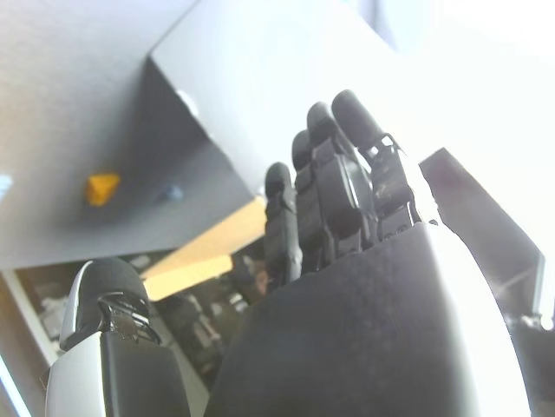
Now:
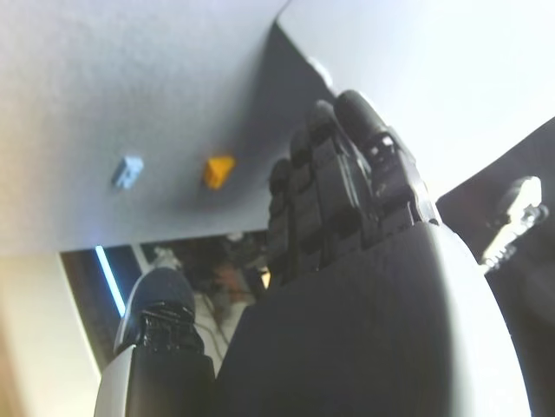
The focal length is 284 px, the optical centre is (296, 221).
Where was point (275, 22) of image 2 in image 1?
[148, 56]
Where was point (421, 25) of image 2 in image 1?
[261, 74]
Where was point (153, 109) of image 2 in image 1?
[21, 127]
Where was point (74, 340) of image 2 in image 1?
out of view
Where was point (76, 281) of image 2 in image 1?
out of view
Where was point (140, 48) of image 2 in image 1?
[5, 70]
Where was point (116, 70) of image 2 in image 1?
out of view
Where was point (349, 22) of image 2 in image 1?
[210, 65]
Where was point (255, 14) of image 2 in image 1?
[128, 48]
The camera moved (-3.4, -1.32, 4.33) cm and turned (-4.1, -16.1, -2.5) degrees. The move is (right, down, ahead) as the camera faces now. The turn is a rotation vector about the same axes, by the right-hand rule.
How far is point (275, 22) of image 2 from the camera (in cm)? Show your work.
Match in image 1: (148, 56)
Lens distortion: small
With the camera's turn undone = (148, 56) rotated by (4.1, 16.1, 2.5) degrees = (242, 41)
Disparity in x = 242 − 275 = -33 px
Pixels from centre = 242 − 296 = -54 px
Depth = (focal length × move right − pixels from centre × move ahead) ÷ disparity = (284 × (-3.4) − (-54) × 4.33) ÷ (-33) = (-965.6 − (-233.82)) ÷ (-33) = -731.78 ÷ (-33) = 22.2 cm
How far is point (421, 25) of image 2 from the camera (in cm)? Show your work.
Match in image 1: (261, 74)
Lens distortion: small
With the camera's turn undone = (261, 74) rotated by (4.1, 16.1, 2.5) degrees = (349, 46)
Disparity in x = 349 − 421 = -72 px
Pixels from centre = 349 − 296 = 53 px
Depth = (focal length × move right − pixels from centre × move ahead) ÷ disparity = (284 × (-3.4) − 53 × 4.33) ÷ (-72) = (-965.6 − 229.49) ÷ (-72) = -1195.09 ÷ (-72) = 16.6 cm
